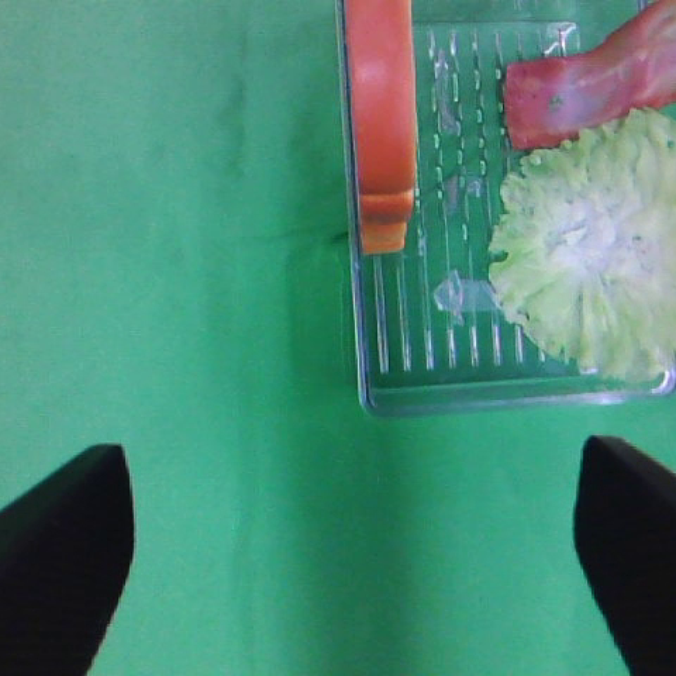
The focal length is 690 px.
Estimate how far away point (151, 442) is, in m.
0.313
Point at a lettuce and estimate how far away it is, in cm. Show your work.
Position in the image: (610, 245)
Edge pixels: (568, 141), (665, 367)
Apparent size = √((665 - 568)² + (367 - 141)²) = 246 px
Actual size ≈ 11.4 cm
Distance = focal length · actual size / apparent size = 690 · 11.4 / 246 = 32.0 cm
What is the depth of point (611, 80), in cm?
31.8
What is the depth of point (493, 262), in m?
0.336
